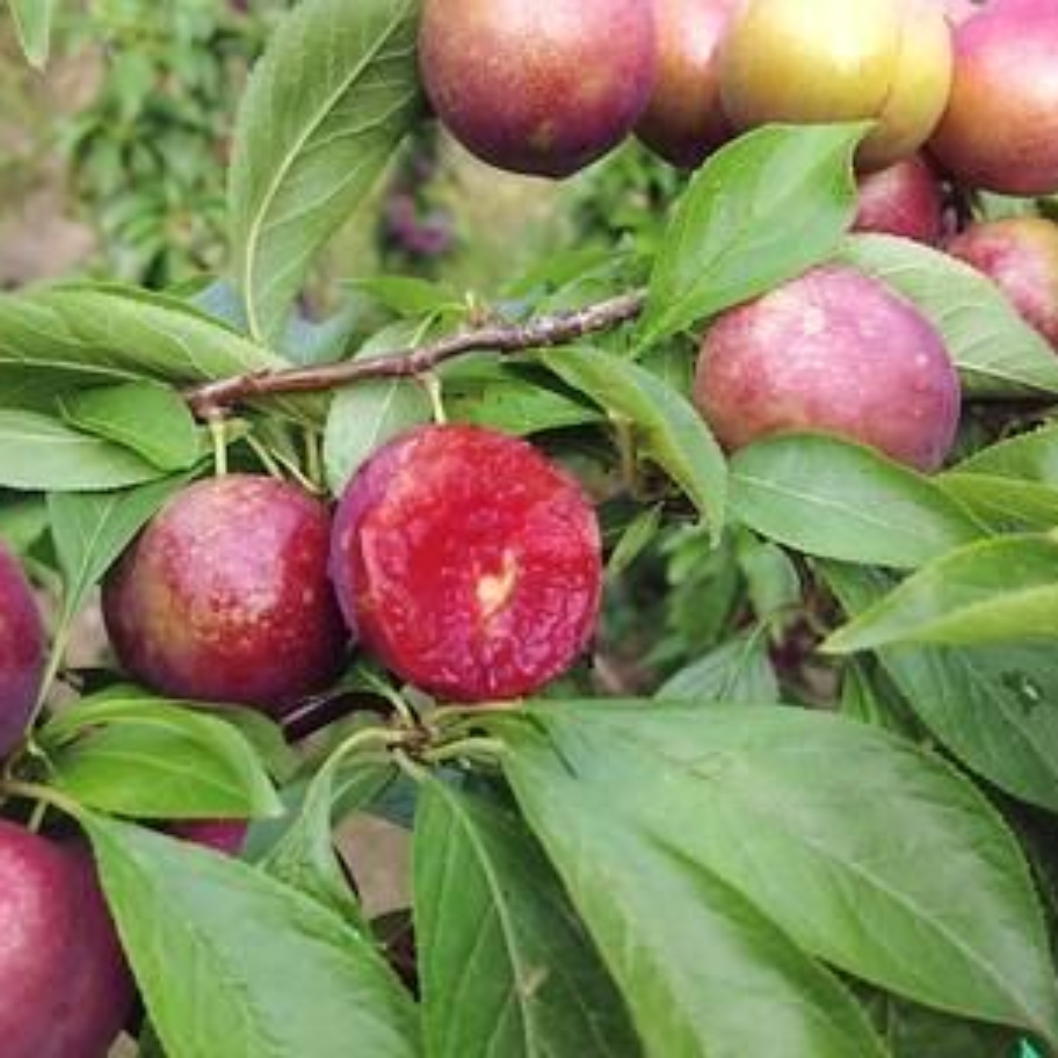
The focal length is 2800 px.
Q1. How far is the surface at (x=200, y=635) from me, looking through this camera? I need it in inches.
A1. 17.6 inches

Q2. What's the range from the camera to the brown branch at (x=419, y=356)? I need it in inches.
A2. 18.7 inches

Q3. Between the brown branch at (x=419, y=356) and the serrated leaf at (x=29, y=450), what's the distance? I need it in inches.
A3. 2.7 inches

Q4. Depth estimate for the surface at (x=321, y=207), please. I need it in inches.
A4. 20.6 inches

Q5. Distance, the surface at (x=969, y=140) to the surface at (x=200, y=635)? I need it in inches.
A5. 7.0 inches

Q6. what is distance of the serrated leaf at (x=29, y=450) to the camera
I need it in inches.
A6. 18.2 inches

